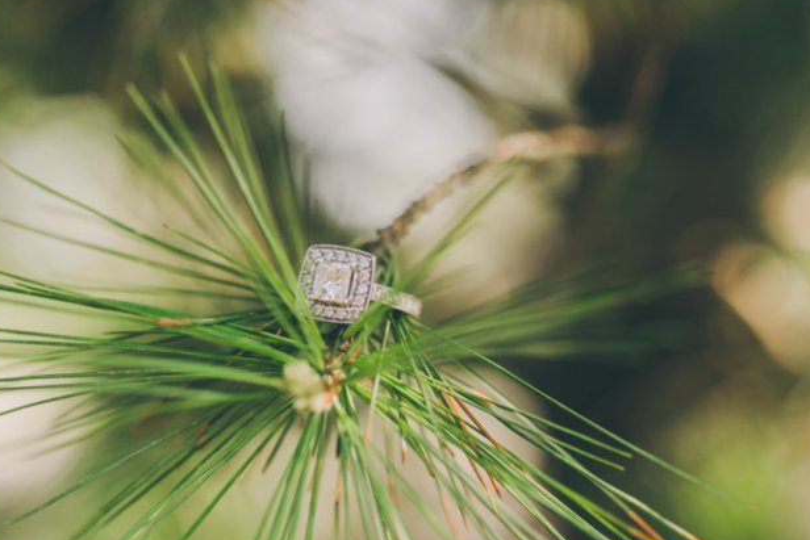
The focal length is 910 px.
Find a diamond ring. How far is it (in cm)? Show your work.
Location: (347, 284)
Edge pixels: (300, 270), (420, 309)
Size in pixels = √((420 - 300)² + (309 - 270)²) = 126 px
Actual size ≈ 1.7 cm
Depth = focal length × actual size / size in pixels = 910 × 1.7 / 126 = 12.3 cm
